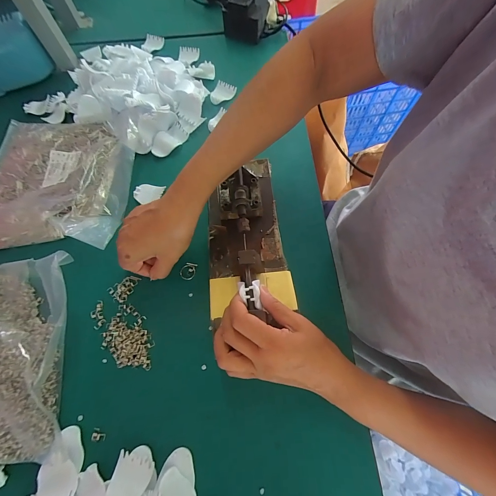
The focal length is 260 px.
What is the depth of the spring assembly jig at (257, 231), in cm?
34.6
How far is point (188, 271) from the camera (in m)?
0.35
